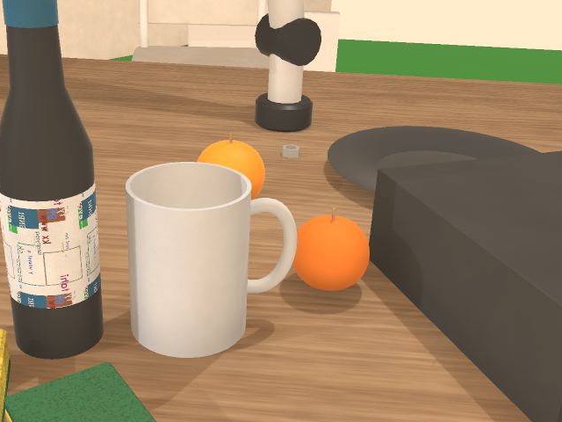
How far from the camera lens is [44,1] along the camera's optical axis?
384 mm

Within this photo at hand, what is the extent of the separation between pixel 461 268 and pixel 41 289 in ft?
0.915

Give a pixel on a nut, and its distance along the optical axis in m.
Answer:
(291, 151), 0.825 m

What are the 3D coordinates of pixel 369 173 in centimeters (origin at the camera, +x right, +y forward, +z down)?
(9.7, 77.7, -4.1)

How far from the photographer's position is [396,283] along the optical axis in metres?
0.572

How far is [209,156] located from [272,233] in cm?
9.6

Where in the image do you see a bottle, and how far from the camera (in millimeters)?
(46, 193), 412 millimeters

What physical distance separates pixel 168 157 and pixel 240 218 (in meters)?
0.381

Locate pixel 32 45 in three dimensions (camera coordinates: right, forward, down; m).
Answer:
(-0.140, 0.390, -0.093)

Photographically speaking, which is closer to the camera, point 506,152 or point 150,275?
point 150,275

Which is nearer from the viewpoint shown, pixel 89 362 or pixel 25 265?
pixel 25 265

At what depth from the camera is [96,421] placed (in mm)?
361

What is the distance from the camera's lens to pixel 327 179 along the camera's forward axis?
77.5 centimetres

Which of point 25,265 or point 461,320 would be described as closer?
point 25,265

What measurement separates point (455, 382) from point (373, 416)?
0.068 meters

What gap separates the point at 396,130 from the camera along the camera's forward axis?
89.6 centimetres

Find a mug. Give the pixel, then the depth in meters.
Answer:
(195,256), 0.440 meters

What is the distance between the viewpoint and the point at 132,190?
468 mm

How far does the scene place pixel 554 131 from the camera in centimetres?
97.9

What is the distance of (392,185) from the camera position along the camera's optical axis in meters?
0.561
